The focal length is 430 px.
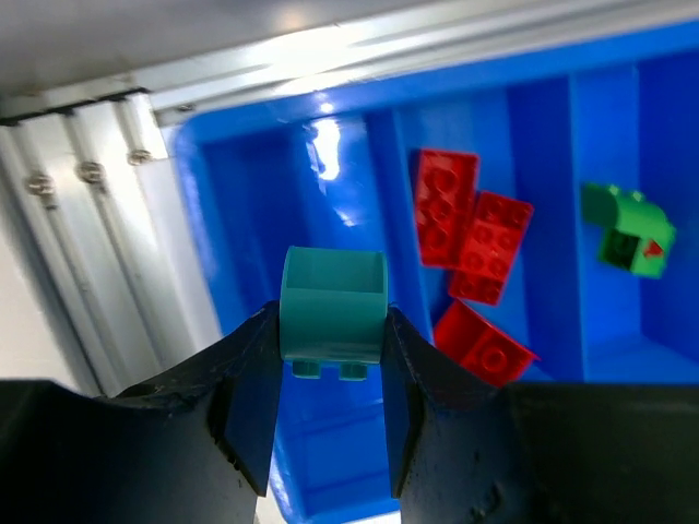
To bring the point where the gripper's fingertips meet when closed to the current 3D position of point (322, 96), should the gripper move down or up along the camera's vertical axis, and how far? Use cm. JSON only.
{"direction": "up", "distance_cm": 7.9}

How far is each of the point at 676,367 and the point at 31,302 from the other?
381 mm

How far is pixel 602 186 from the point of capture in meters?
0.24

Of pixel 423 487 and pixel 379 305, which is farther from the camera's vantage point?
pixel 379 305

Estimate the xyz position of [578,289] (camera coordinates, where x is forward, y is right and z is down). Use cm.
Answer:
(22.1, 11.9, 1.2)

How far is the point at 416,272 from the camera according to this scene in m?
0.21

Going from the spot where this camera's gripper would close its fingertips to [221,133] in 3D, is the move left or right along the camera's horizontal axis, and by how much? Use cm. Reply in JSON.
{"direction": "left", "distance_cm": 4.1}

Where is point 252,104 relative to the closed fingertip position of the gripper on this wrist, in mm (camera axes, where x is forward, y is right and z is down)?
(6, -29, -75)

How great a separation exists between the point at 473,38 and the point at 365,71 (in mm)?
68

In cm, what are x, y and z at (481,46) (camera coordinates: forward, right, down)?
(25.5, 7.9, -13.2)

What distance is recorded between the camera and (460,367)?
0.09 metres

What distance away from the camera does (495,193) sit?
9.42 inches

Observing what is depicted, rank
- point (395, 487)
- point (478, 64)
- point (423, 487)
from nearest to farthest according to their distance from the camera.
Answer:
point (423, 487), point (395, 487), point (478, 64)

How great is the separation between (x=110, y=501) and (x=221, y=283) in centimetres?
12.7

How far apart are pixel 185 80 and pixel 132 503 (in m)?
0.25

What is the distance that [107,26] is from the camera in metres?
0.22

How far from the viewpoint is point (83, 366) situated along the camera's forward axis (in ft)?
0.86

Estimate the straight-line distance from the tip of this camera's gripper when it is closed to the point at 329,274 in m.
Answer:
0.02

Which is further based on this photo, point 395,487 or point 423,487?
point 395,487

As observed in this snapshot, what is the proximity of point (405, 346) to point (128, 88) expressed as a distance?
0.750 ft

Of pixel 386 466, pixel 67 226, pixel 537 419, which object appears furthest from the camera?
pixel 67 226

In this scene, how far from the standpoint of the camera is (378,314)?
129 mm

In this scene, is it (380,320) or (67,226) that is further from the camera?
(67,226)

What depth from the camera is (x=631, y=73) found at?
0.25m

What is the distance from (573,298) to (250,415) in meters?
0.19

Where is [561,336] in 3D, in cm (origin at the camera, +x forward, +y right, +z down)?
(24.6, 12.2, 4.1)

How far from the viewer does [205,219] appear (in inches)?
6.41
